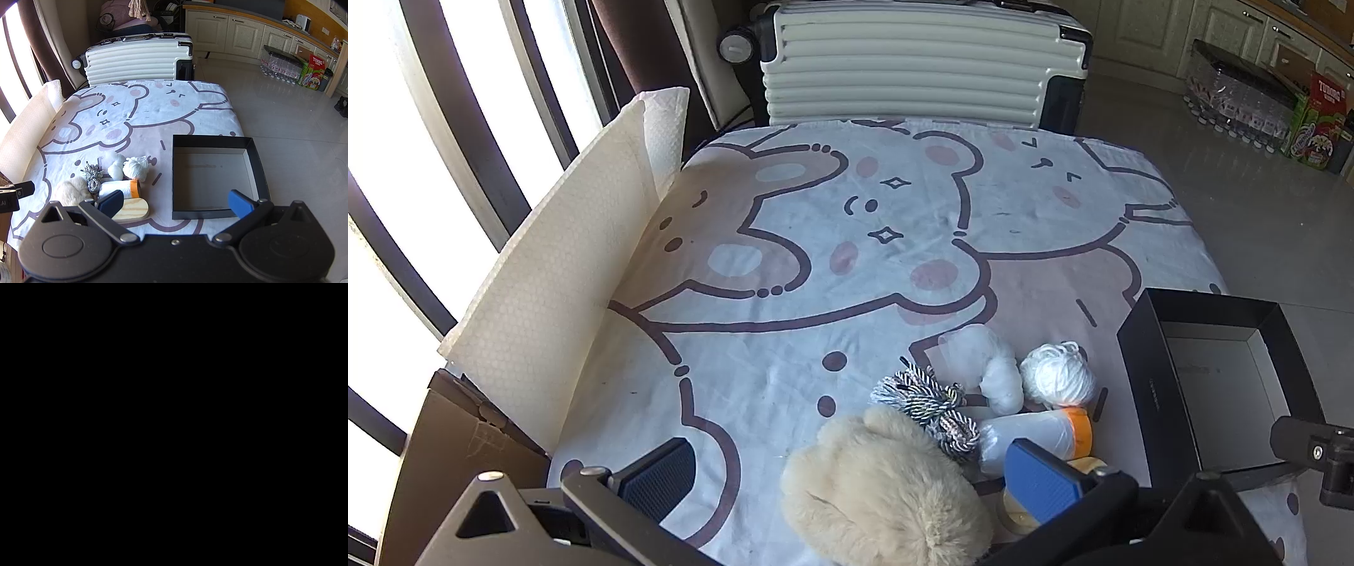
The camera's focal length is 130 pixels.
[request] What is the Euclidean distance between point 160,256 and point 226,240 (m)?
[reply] 0.032 m
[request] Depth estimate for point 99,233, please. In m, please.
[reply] 0.052 m
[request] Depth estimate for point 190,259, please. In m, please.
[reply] 0.042 m
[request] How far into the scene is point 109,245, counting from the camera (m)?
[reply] 0.046 m
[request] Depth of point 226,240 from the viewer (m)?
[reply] 0.049 m
